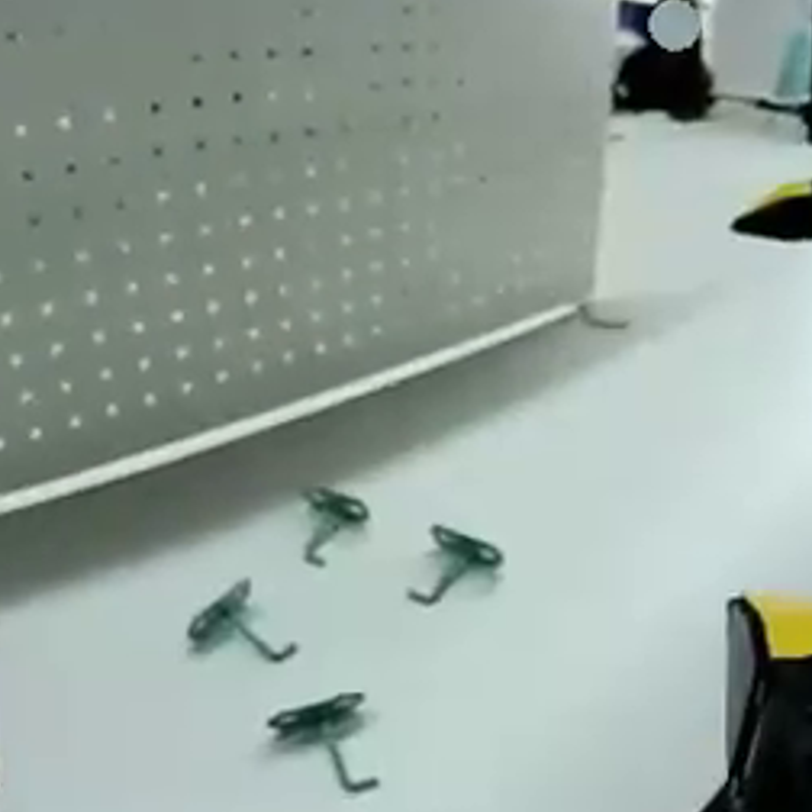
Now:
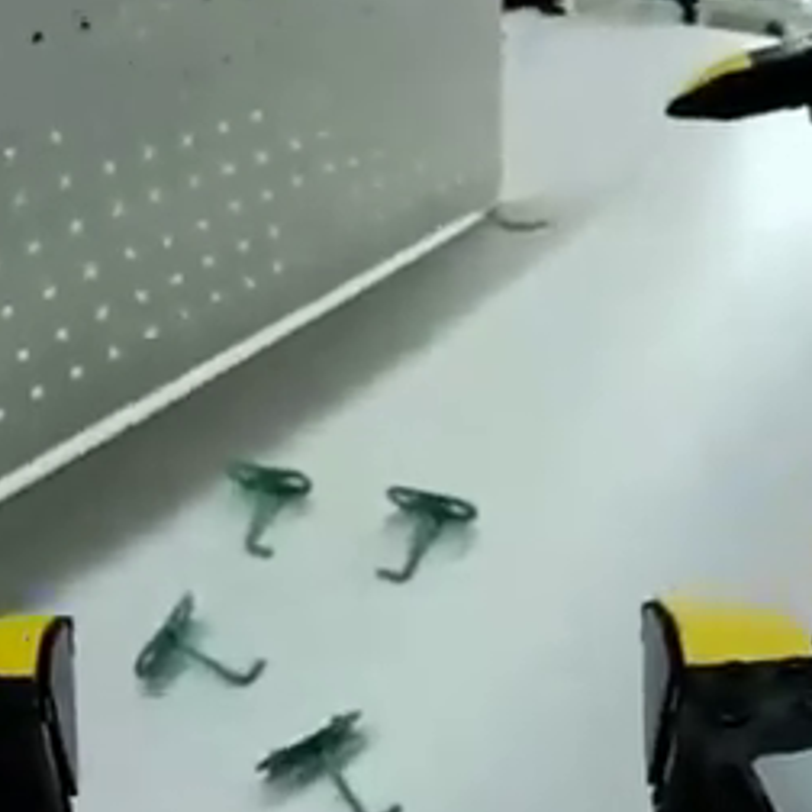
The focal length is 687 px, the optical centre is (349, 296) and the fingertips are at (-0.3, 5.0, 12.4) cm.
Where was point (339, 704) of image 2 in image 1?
[347, 686]
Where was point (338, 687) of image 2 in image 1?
[353, 675]
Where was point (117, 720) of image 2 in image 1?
[161, 672]
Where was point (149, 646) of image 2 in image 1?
[202, 615]
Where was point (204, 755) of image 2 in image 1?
[229, 710]
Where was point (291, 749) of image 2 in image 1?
[295, 713]
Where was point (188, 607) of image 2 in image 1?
[244, 591]
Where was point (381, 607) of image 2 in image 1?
[408, 621]
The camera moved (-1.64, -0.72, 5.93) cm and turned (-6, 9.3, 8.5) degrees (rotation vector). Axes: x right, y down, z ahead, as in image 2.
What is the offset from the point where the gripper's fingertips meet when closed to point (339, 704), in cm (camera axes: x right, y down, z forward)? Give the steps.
Same point in image 1: (347, 686)
Lens distortion: large, but it mostly cancels out here
Without the rotation = (347, 686) rotated by (6, -9.3, -8.5) degrees = (288, 603)
Shift in y = 603 - 704 = -101 px
Pixels from centre = 603 - 296 = 307 px
Depth = (focal length * move down - pixels from centre * move ahead) / shift = (687 * (-0.72) - 307 * 5.93) / (-101) = (-494.64 - 1820.51) / (-101) = -2315.15 / (-101) = 22.9 cm
Right of the camera ~ -0.4 cm
Down from the camera ~ 15.5 cm
Offset = (right, down, depth) - fingertips = (-0.4, 15.5, 22.9) - (-0.3, 5.0, 12.4) = (-0.1, 10.5, 10.5) cm
If I closed now, would that point be between the fingertips? no
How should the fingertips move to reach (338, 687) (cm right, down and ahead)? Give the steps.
Same point in image 1: (353, 675)
Lens distortion: large, but it mostly cancels out here
Without the rotation = (353, 675) rotated by (6, -9.3, -8.5) degrees = (292, 592)
Shift in y = 592 - 687 = -95 px
Pixels from centre = 592 - 296 = 296 px
Depth = (focal length * move down - pixels from centre * move ahead) / shift = (687 * (-0.72) - 296 * 5.93) / (-95) = (-494.64 - 1755.28) / (-95) = -2249.92 / (-95) = 23.7 cm
Right of the camera ~ -0.4 cm
Down from the camera ~ 15.2 cm
Offset = (right, down, depth) - fingertips = (-0.4, 15.2, 23.7) - (-0.3, 5.0, 12.4) = (-0.1, 10.2, 11.3) cm
If I closed now, would that point be between the fingertips? no
